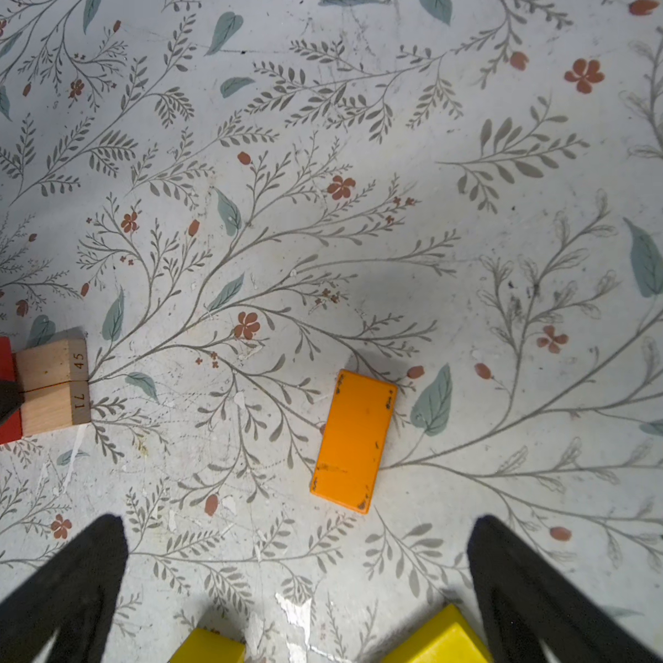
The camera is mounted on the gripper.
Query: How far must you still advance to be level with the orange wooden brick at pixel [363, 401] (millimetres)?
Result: Roughly 81 millimetres
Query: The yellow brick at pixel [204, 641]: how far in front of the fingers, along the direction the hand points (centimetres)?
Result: Roughly 3.9 centimetres
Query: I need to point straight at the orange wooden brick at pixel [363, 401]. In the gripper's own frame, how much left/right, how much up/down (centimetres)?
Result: 3.3 centimetres right, 2.4 centimetres down
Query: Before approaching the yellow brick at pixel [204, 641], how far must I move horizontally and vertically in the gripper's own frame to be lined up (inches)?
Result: 1.8 inches left, 5.2 inches down
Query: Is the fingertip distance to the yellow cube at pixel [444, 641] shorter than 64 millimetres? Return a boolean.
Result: False
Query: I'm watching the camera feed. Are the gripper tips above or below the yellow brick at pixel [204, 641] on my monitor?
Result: Above
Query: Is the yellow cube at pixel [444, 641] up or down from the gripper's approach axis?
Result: Down
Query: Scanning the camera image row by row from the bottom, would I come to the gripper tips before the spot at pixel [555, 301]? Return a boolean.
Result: True
